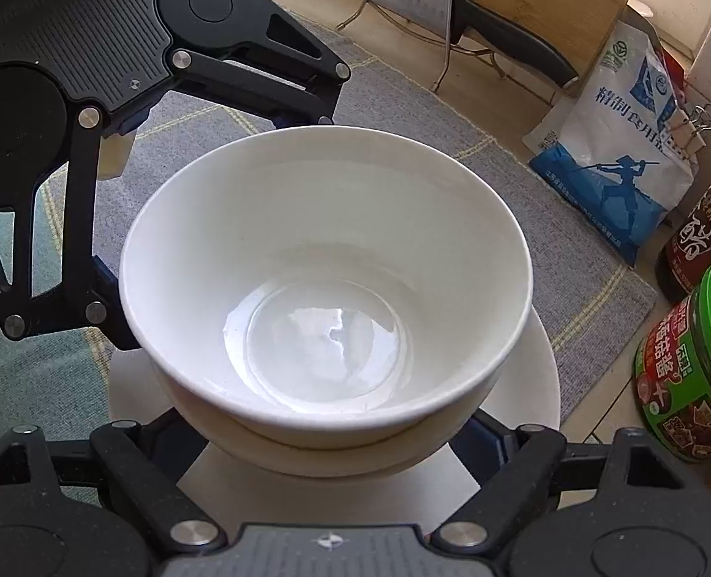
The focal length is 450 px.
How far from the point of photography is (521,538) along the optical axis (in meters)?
0.053

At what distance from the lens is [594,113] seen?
291 mm

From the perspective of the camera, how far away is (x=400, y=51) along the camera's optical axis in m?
0.421

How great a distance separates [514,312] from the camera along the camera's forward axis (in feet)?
0.334

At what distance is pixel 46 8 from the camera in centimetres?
10.4

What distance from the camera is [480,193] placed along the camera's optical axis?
0.418 ft

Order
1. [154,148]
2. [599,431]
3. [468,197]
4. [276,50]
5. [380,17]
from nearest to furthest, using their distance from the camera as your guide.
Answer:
1. [468,197]
2. [276,50]
3. [599,431]
4. [154,148]
5. [380,17]

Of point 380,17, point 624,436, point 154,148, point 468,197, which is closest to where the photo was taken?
point 624,436

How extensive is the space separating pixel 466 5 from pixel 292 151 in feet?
0.968

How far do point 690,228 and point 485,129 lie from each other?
187 millimetres

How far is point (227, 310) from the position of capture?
0.452ft

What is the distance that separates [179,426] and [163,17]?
0.454 feet

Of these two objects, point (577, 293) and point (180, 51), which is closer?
point (180, 51)

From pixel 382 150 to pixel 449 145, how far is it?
0.214 metres

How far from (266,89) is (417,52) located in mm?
331

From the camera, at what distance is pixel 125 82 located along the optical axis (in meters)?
0.127

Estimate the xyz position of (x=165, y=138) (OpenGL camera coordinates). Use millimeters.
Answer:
(-141, 114, -309)

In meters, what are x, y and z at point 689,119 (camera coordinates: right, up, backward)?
(0.247, 0.124, -0.251)

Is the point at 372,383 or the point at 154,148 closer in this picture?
the point at 372,383

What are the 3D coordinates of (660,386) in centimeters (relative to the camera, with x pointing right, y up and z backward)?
(17.1, -5.3, -20.9)

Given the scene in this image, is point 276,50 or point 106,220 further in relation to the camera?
point 106,220

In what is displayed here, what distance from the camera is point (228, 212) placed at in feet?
0.451

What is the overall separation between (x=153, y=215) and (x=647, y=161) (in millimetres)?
314
